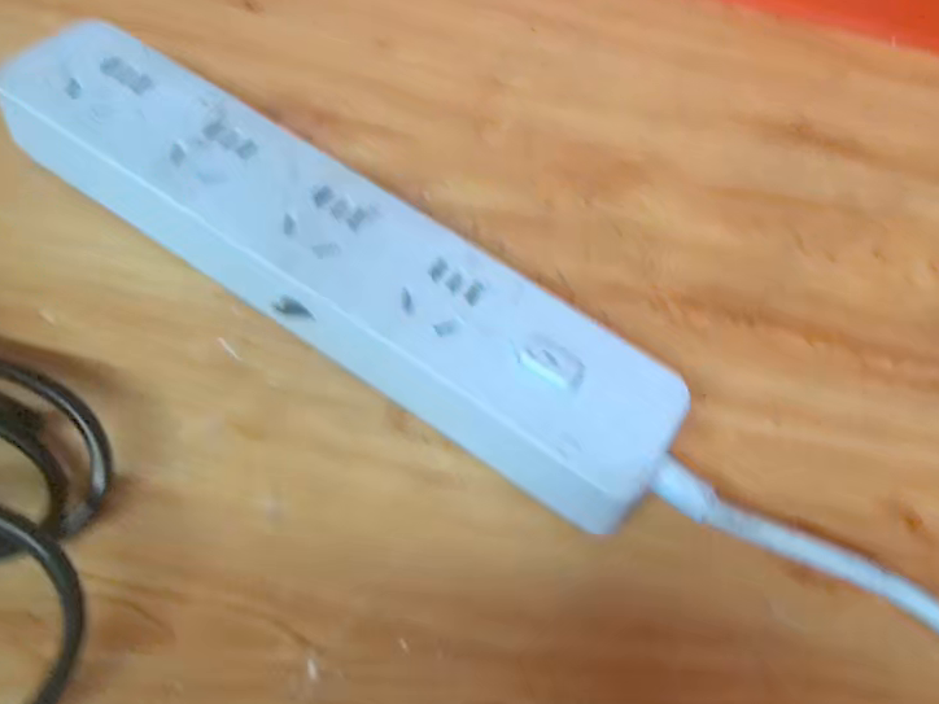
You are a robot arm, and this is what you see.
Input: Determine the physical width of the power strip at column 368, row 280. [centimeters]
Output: 5.0 cm.
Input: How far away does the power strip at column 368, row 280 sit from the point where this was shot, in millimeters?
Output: 254 mm.
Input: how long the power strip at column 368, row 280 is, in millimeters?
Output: 233 mm.
